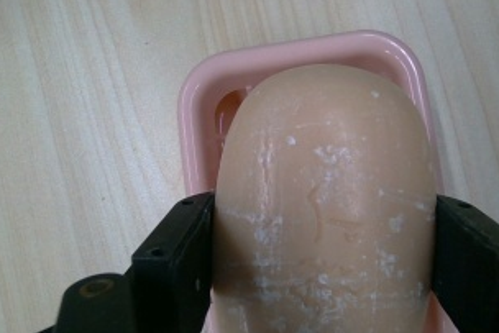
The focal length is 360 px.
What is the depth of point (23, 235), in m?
0.158
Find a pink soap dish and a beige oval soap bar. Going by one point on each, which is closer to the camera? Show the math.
Pink soap dish: pixel (220, 81), depth ≈ 12.3 cm
Beige oval soap bar: pixel (325, 191), depth ≈ 7.2 cm
Depths: 7.2 < 12.3
Answer: beige oval soap bar
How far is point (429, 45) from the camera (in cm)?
15.2
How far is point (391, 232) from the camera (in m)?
0.074
